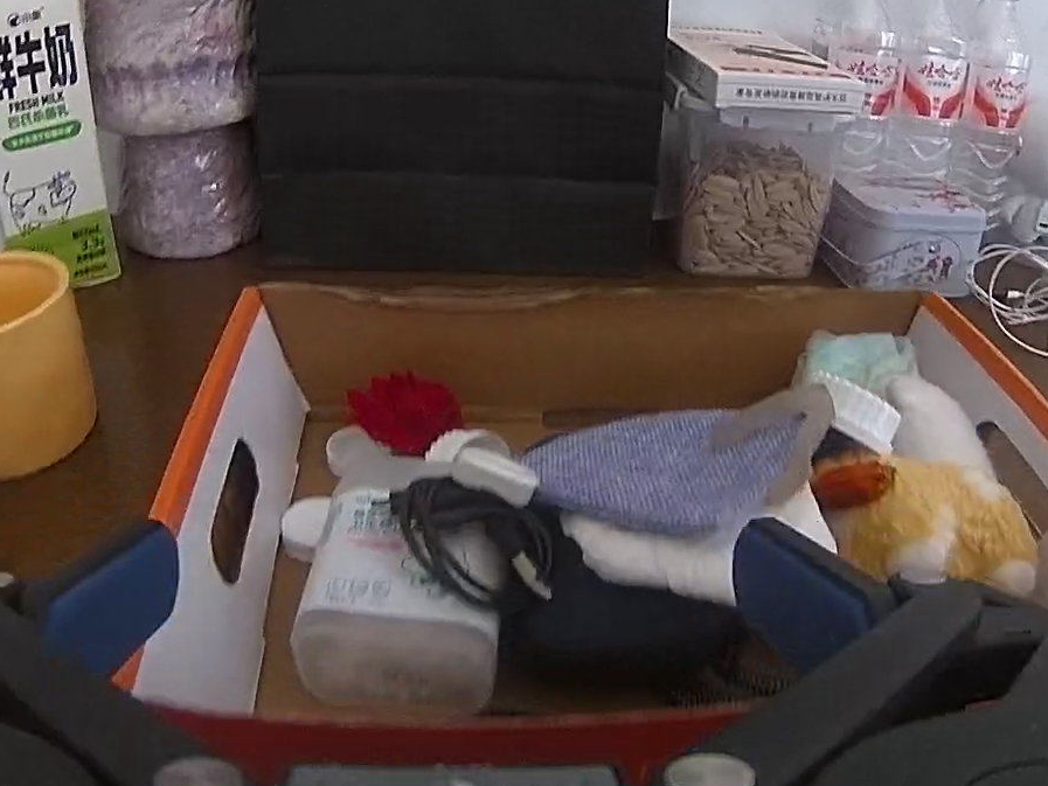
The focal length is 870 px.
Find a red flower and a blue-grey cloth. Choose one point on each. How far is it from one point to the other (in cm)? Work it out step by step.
Red flower: pixel (405, 409), depth ≈ 36.0 cm
Blue-grey cloth: pixel (652, 472), depth ≈ 27.2 cm
Offset across the image ≈ 8.5 cm
Depth offset = 36.0 - 27.2 = 8.8 cm
Distance = sqrt(offset across the image^2 + depth offset^2) = sqrt(8.5^2 + 8.8^2) = 12.2 cm
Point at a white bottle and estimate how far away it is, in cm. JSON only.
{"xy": [931, 88], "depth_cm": 56.3}
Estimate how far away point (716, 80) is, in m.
0.47
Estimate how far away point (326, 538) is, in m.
0.28
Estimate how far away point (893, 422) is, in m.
0.27
